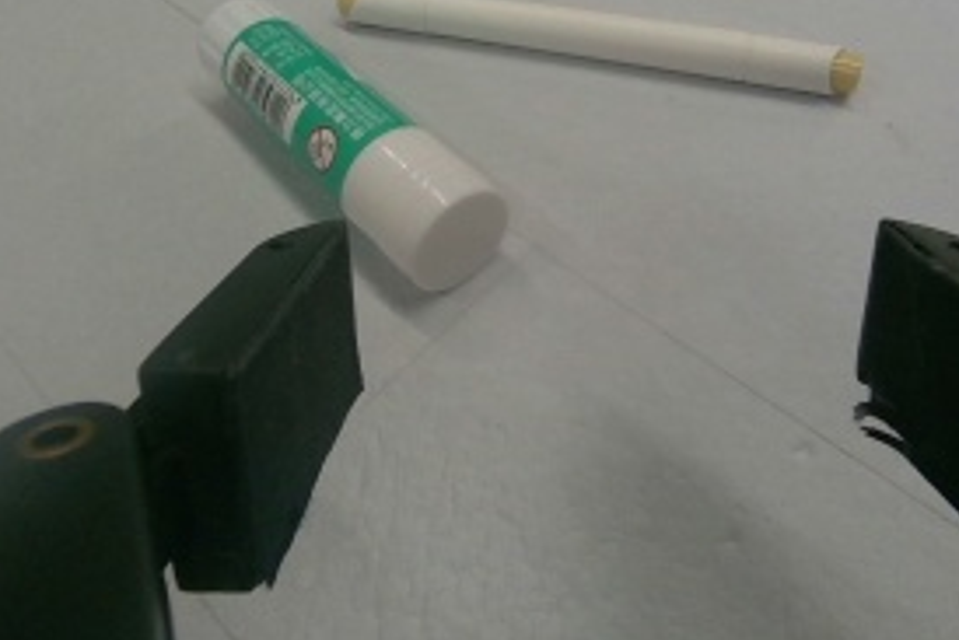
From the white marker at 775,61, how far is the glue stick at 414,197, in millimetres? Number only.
104
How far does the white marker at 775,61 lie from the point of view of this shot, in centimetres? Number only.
19.7
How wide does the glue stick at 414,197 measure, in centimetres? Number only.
2.2
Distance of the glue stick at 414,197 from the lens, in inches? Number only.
5.9
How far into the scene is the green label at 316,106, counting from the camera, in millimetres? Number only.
168
